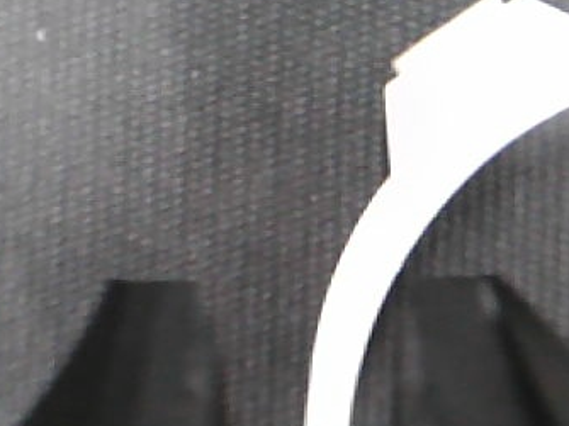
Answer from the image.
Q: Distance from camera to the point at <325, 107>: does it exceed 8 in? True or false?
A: false
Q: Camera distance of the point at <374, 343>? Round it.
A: ~5 in
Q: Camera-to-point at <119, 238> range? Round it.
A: ~5 in
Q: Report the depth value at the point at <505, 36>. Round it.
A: ~5 in
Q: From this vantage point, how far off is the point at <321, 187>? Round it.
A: ~5 in
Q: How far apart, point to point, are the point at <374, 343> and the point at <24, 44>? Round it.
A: ~3 in
